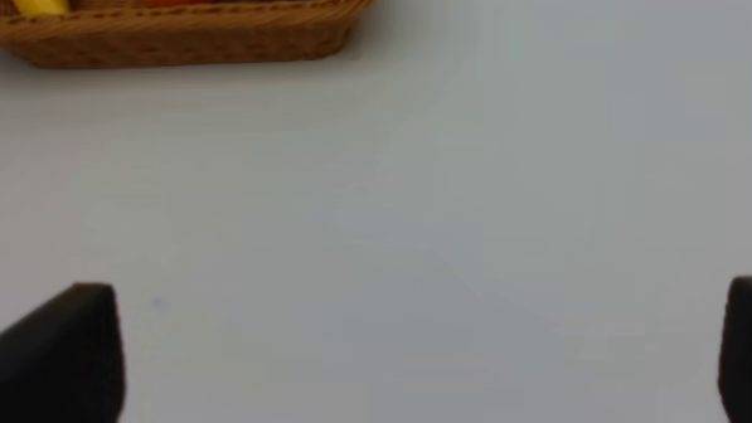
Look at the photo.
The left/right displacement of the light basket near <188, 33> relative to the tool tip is 14 cm to the left.
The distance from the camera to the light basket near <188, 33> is 50 cm.
